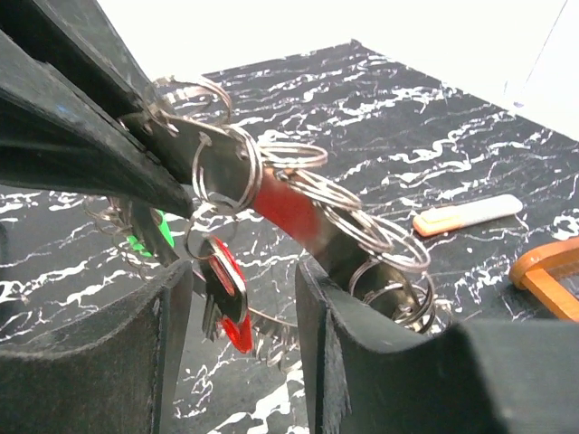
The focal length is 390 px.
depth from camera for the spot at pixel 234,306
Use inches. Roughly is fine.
Roughly 5 in from the viewpoint.
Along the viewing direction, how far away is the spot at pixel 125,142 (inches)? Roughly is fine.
About 4 in.
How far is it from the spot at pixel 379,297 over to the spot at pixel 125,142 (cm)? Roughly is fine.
Approximately 9 cm.
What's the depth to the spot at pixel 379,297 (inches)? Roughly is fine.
That's 4 in.
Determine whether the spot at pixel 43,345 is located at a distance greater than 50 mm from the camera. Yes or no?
yes
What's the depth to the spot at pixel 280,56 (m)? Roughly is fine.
The spot at pixel 280,56 sits about 0.78 m away.
